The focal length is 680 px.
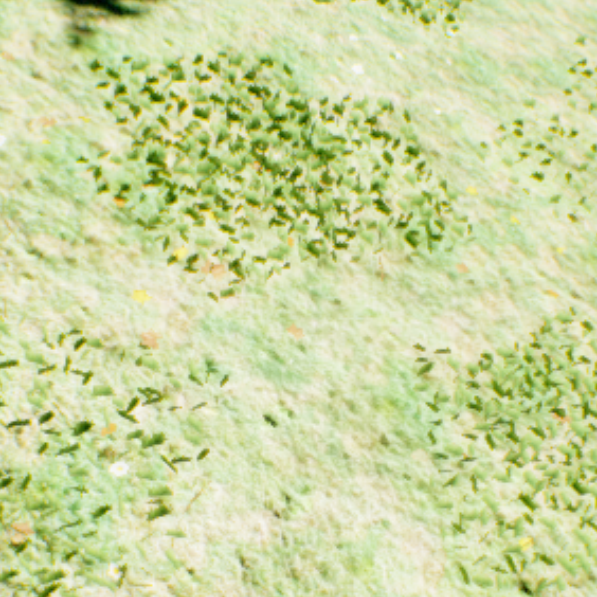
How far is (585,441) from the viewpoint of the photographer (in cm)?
400

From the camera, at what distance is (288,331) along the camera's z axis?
4.03 meters

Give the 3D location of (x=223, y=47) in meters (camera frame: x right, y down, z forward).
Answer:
(-0.58, -1.88, 5.75)

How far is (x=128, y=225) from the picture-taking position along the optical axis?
425 centimetres

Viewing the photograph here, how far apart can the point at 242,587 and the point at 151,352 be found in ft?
4.27

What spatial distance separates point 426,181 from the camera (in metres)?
5.34

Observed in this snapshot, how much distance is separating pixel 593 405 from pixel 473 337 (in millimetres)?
898

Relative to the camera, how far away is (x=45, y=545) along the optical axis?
286 centimetres

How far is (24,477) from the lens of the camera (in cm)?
305

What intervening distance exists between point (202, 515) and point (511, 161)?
4.02 m

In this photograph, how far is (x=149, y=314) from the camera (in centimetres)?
385

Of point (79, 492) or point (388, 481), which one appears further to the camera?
point (388, 481)

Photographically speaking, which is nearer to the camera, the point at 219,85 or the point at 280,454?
the point at 280,454

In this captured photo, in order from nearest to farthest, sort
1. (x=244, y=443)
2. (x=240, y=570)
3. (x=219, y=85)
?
(x=240, y=570) → (x=244, y=443) → (x=219, y=85)

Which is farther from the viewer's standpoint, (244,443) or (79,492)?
(244,443)

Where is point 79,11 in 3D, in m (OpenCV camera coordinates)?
(-1.61, -2.04, 5.53)

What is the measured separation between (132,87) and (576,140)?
3869 mm

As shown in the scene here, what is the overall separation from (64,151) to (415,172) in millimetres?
2512

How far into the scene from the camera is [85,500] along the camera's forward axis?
3.04 metres

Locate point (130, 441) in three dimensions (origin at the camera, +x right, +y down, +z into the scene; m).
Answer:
(-0.83, 0.72, 3.30)

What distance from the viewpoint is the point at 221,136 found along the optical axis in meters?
4.95

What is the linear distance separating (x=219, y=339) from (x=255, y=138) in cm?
179

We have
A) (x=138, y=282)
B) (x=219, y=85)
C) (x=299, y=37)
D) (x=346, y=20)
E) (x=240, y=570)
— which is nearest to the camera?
(x=240, y=570)
